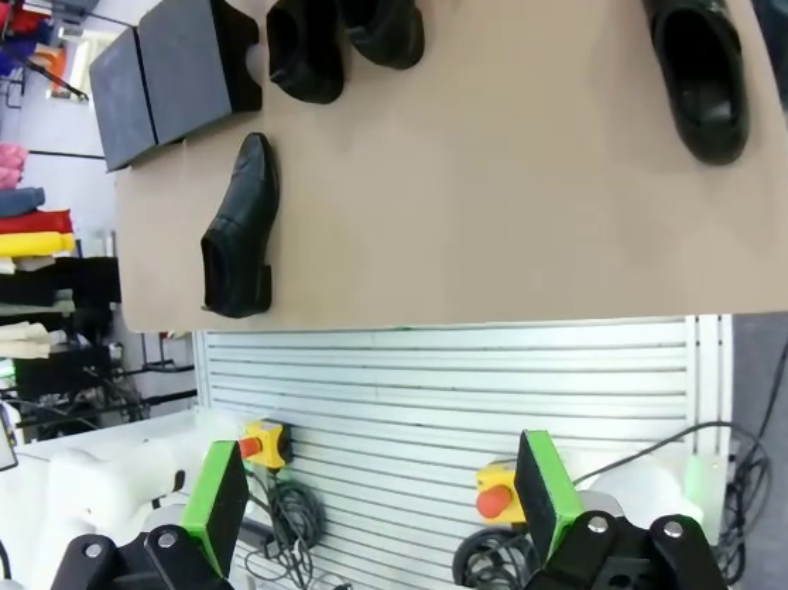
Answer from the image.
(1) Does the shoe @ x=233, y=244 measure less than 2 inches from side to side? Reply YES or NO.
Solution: NO.
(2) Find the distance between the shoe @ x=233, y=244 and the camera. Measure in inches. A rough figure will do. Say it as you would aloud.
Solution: Twenty-seven inches.
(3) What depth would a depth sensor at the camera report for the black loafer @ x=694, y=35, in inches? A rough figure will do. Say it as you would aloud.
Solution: Fourteen inches.
